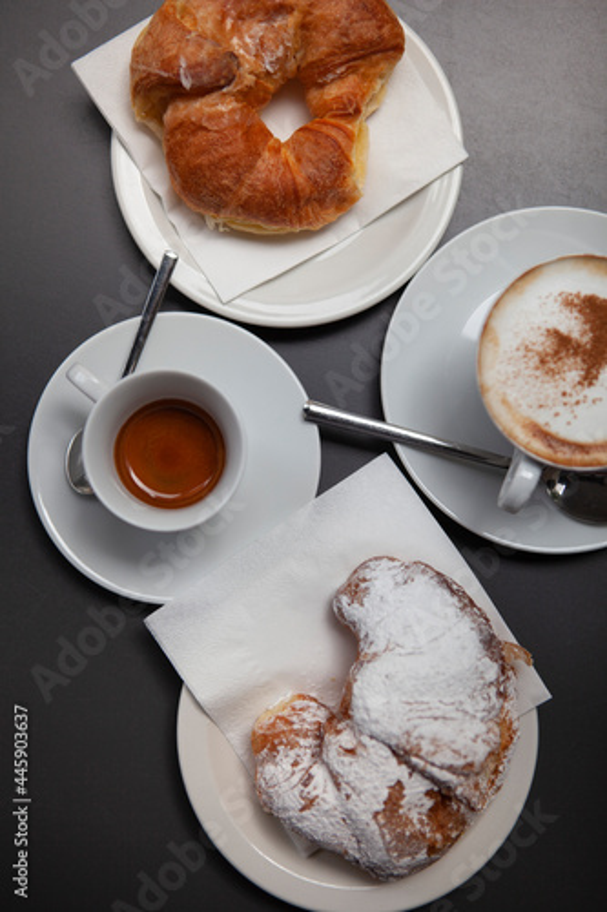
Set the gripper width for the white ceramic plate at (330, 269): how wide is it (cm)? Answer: 13.2 cm wide.
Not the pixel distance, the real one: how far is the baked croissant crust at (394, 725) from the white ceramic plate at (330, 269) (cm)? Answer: They're about 19.7 cm apart.
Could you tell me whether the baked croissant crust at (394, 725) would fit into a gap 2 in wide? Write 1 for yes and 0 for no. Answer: 0
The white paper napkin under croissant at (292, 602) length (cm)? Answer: Approximately 12.7 cm.
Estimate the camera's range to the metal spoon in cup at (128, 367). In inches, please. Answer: Around 20.0 in.
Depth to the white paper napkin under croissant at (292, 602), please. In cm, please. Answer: I'd say 51.2 cm.
